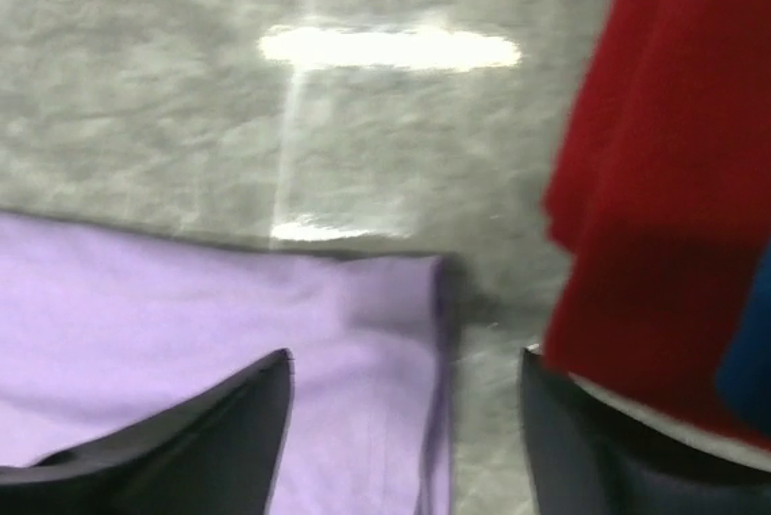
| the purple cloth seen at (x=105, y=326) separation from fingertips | 158 mm |
